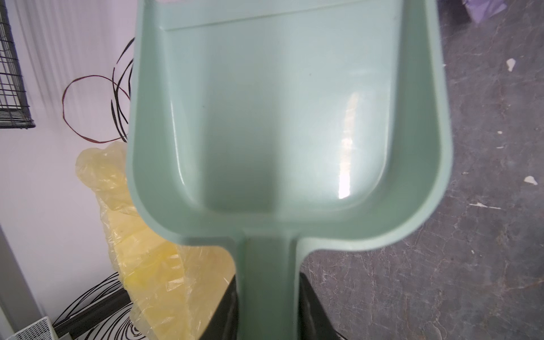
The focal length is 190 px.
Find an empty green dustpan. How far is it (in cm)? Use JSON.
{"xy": [280, 118], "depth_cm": 10.7}
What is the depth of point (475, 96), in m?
0.217
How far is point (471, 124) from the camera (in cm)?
22.3
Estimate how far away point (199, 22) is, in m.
0.110
